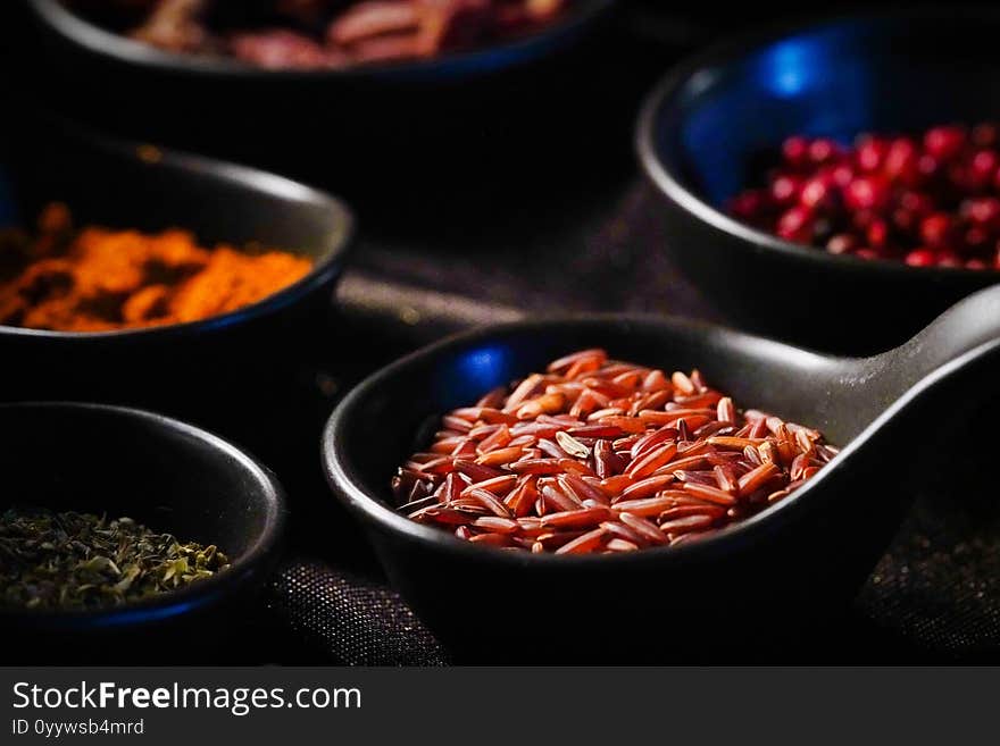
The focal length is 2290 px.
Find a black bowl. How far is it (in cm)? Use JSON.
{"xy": [646, 585], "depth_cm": 23.7}
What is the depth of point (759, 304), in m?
0.303
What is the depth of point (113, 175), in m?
0.352
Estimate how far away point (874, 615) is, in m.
0.270
